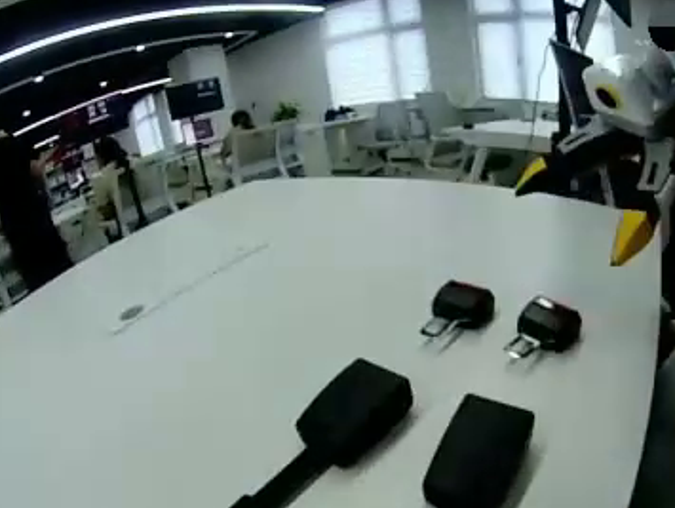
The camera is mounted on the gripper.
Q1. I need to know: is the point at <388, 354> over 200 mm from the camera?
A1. yes

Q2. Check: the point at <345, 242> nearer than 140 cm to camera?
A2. yes

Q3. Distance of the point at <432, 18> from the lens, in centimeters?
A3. around 397.5 cm

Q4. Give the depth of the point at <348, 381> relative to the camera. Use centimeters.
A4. around 26.9 cm

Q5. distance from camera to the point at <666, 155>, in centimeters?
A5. around 24.4 cm

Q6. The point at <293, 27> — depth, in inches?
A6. around 197.7 in

